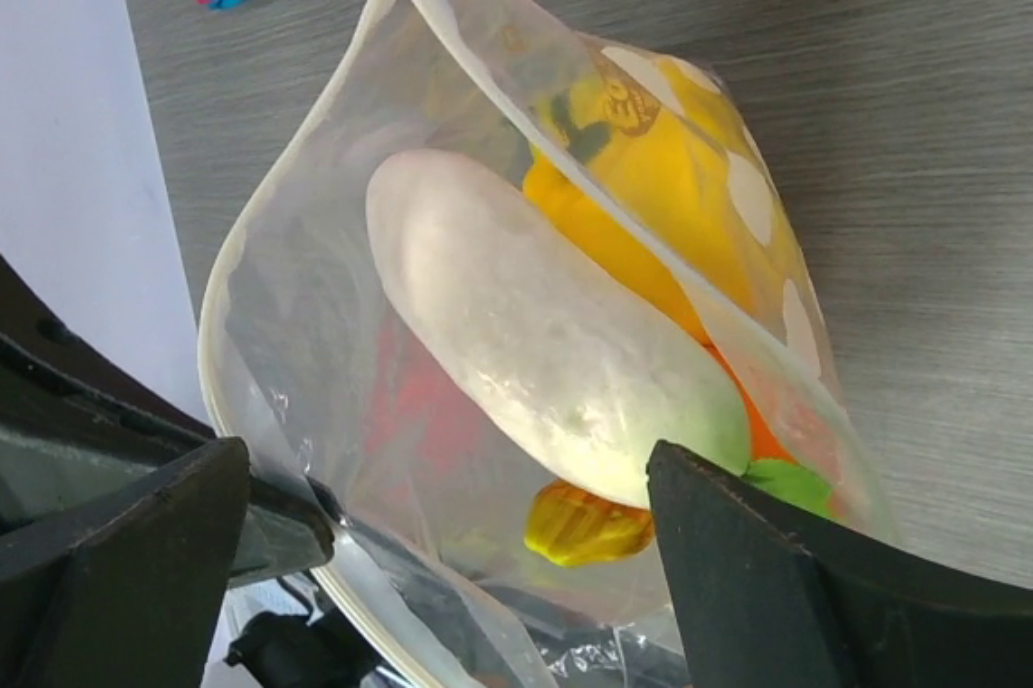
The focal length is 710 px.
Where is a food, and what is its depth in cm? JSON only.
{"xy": [581, 372], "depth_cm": 15.2}
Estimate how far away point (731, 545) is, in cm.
10.4
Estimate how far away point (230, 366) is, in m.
0.162
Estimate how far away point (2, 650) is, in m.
0.070
